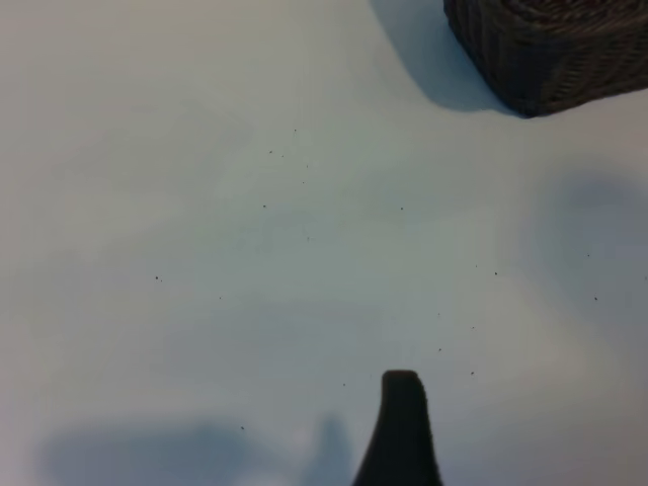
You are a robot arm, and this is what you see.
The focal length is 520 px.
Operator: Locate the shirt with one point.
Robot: This photo doesn't show any shirt.
Operator: What's the depth of the spot at (57, 441) in this frame? Roughly is fine. Reply in plain English.
Robot: I'd estimate 296 millimeters.
Operator: What's the range from the camera to the basket @ (547, 52)? Roughly is fine. Reply in plain English.
Robot: Its depth is about 331 millimeters.
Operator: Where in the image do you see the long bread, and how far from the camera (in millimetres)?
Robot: I don't see any long bread in this image.
